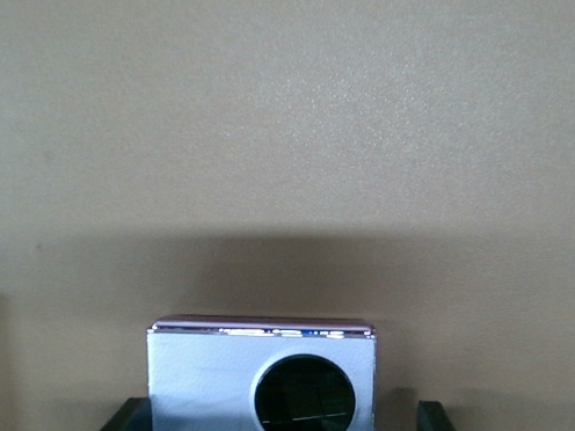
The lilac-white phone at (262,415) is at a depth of 14.2 cm.
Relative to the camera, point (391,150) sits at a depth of 14.9 cm.
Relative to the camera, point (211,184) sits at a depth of 15.5 cm.
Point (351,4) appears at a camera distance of 14.7 cm.
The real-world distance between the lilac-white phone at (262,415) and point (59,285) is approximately 8.4 cm.
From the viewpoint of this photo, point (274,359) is 14.1 cm away.
